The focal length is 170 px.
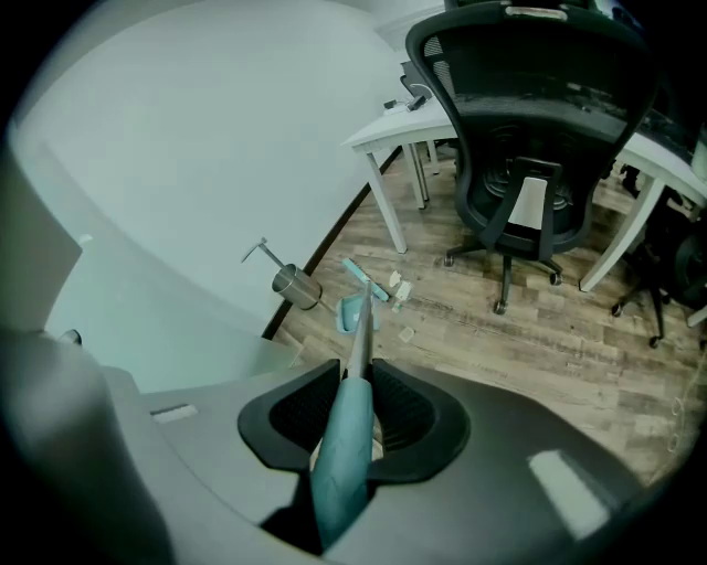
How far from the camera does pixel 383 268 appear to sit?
1.089m

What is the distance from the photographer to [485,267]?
0.782 m

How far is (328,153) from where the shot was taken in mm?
1258

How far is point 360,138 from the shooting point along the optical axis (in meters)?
0.517

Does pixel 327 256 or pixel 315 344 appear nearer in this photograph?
pixel 315 344

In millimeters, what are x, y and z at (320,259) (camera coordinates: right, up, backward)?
(-329, 164, -1441)

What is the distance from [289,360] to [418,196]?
1490 mm

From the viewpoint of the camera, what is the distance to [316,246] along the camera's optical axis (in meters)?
1.393

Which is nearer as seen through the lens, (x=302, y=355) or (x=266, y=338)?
(x=302, y=355)

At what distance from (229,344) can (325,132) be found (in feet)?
5.658

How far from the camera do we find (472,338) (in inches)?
25.60

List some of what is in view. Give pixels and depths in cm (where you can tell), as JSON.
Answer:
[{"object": "dustpan", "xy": [351, 316], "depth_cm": 95.5}, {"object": "broom", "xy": [345, 457]}]

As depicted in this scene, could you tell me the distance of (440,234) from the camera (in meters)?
1.033

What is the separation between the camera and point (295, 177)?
110.1cm

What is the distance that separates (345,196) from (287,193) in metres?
0.601

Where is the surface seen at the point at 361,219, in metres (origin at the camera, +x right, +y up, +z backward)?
(0.035, 0.561, -1.514)

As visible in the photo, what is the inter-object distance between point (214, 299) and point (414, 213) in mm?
1566

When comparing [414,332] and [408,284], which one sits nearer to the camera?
[414,332]
